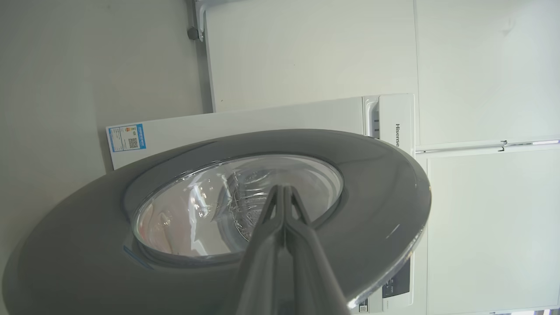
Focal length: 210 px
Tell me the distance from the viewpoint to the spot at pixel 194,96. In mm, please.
1004 mm.

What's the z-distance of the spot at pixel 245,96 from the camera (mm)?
998 mm.

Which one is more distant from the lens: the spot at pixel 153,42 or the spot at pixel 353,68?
The spot at pixel 353,68.

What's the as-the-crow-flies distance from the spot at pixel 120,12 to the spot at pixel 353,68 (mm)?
836 mm.

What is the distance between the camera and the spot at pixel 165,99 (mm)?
798 mm.

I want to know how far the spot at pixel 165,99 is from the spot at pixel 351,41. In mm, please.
793 mm.

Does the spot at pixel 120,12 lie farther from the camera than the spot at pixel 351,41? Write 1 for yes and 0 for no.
0

